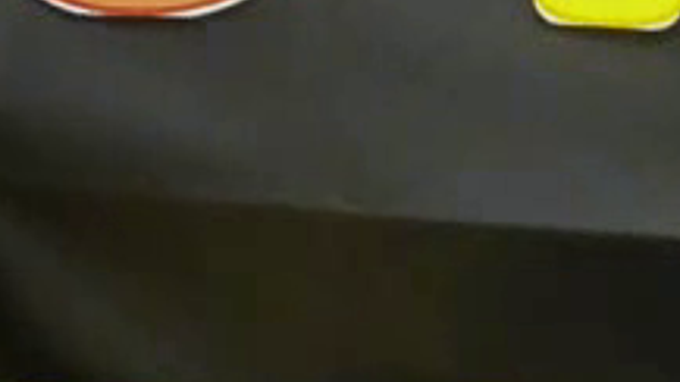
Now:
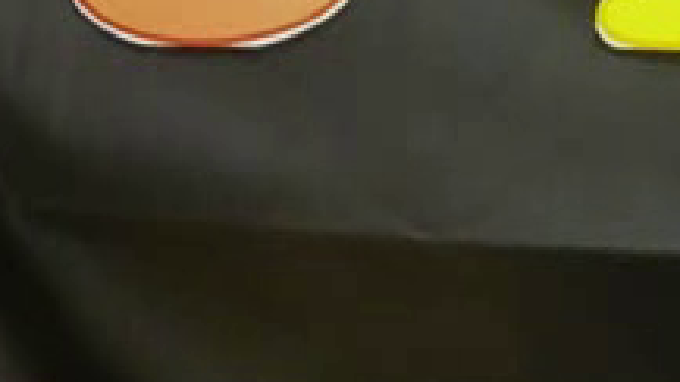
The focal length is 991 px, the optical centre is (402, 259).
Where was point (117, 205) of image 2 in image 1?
[49, 176]
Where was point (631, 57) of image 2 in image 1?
[569, 34]
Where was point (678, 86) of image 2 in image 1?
[616, 63]
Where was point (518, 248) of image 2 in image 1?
[448, 225]
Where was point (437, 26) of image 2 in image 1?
out of view
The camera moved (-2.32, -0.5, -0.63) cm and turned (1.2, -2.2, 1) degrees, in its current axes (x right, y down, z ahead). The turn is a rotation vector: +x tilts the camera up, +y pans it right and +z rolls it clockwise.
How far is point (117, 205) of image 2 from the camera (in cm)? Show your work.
Same point in image 1: (49, 176)
Lens distortion: too large to triangulate
Estimated depth ≈ 71.1 cm
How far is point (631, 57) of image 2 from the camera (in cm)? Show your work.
Same point in image 1: (569, 34)
Lens distortion: too large to triangulate
Estimated depth ≈ 67.2 cm
